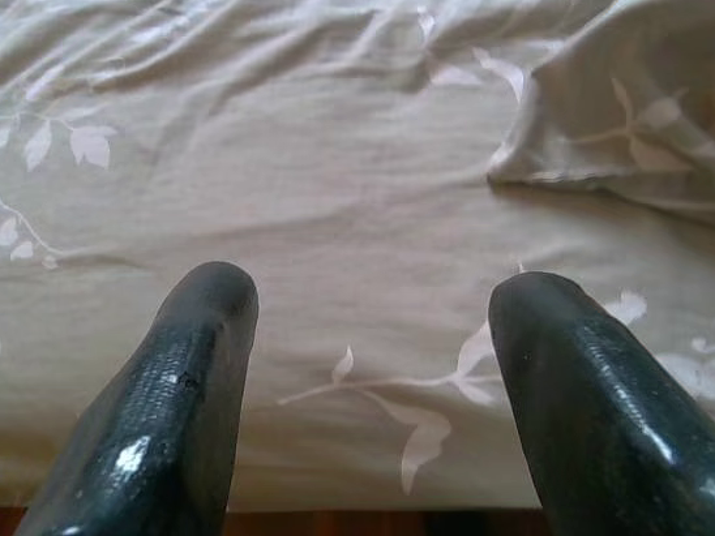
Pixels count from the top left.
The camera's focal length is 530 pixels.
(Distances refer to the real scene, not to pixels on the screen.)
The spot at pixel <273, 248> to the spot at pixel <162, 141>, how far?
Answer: approx. 11.3cm
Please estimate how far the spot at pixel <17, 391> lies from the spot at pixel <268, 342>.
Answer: approx. 16.2cm
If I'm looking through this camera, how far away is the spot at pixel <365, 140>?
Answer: approx. 33.1cm
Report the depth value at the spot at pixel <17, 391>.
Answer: approx. 31.3cm
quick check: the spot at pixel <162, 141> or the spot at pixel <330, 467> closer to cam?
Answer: the spot at pixel <330, 467>
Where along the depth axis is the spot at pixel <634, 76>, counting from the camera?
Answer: approx. 26.4cm
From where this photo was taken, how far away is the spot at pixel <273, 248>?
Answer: approx. 31.5cm
